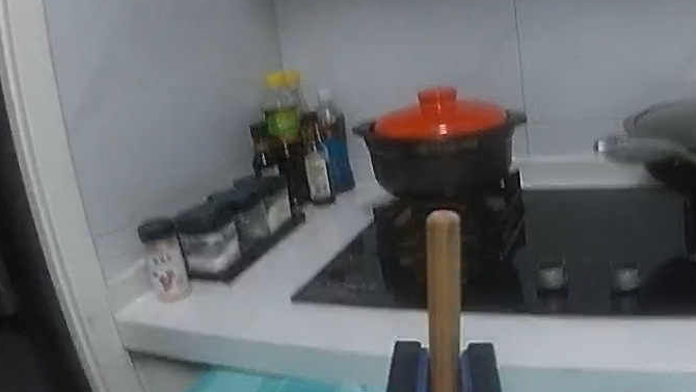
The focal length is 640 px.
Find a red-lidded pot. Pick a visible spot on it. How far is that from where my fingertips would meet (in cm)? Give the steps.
Where the fingertips would meet: at (444, 366), depth ~ 12.9 cm
Red-lidded pot: at (447, 149), depth ~ 84.0 cm
Ahead = object depth - fingertip depth = 84.0 - 12.9 = 71.1 cm
Right of the fingertips ~ 0.9 cm
Down from the fingertips ~ -9.1 cm
Total distance = sqrt(ahead**2 + right**2 + down**2) = sqrt(71.1**2 + 0.9**2 + (-9.1)**2) = 71.7 cm
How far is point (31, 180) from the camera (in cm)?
68.7
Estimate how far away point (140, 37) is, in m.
0.861
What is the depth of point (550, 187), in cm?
111.7
